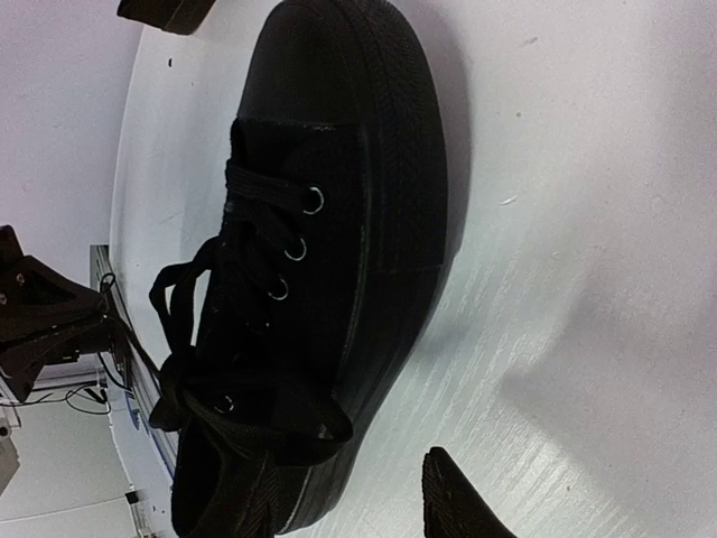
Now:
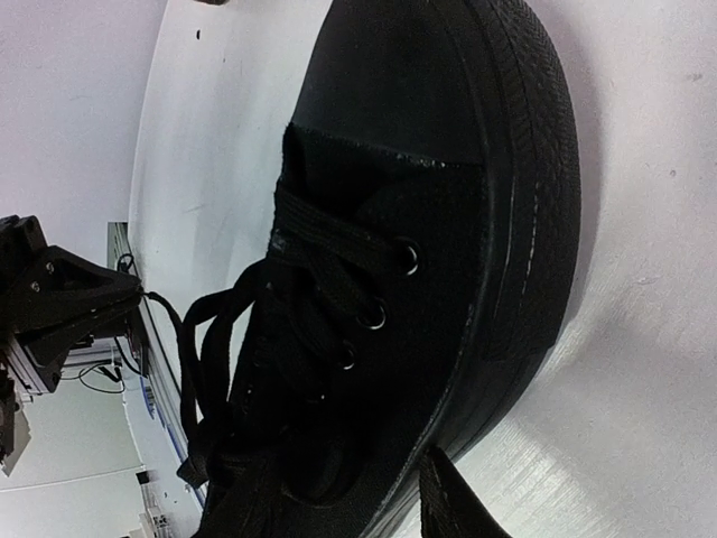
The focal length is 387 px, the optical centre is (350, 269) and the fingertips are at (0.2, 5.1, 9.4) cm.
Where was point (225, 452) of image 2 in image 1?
[191, 376]
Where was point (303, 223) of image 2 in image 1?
[244, 185]
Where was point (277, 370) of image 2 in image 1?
[228, 307]
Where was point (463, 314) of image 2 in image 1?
[358, 234]
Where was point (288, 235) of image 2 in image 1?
[235, 198]
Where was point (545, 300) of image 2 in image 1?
[420, 219]
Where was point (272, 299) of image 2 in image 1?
[226, 251]
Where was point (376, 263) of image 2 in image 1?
[295, 205]
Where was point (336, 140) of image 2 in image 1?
[265, 122]
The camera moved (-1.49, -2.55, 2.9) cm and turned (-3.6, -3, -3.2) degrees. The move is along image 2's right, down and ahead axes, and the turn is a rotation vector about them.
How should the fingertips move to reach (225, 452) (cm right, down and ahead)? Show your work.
Match in image 1: (191, 376)
Lens distortion: too large to triangulate
Depth ≈ 10.6 cm
Right of the camera ≈ -3.8 cm
Down from the camera ≈ 5.6 cm
From the fingertips = (right, down, depth) - fingertips = (-3.8, 5.6, 10.6) - (0.2, 5.1, 9.4) = (-4.0, 0.5, 1.2) cm
Between the fingers? maybe
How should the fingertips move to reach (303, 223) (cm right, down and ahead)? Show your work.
Match in image 1: (244, 185)
Lens distortion: small
Corrected for the turn = (244, 185) rotated by (3.6, 3, 3.2) degrees = (269, 155)
Disparity in y = 155 - 223 = -68 px
Pixels from centre = 155 - 269 = -114 px
Depth = (focal length · move down - pixels from centre · move ahead) / disparity = (387 · (-2.55) - (-114) · 2.9) / (-68) = (-986.85 - (-330.6)) / (-68) = -656.25 / (-68) = 9.7 cm
Right of the camera = (x - centre x) · depth / focal length = (303 - 350) · 9.7 / 387 = -1.2 cm
Down from the camera = (y - centre y) · depth / focal length = (223 - 269) · 9.7 / 387 = -1.2 cm
From the fingertips = (right, down, depth) - fingertips = (-1.2, -1.2, 9.7) - (0.2, 5.1, 9.4) = (-1.4, -6.3, 0.3) cm
Between the fingers? no
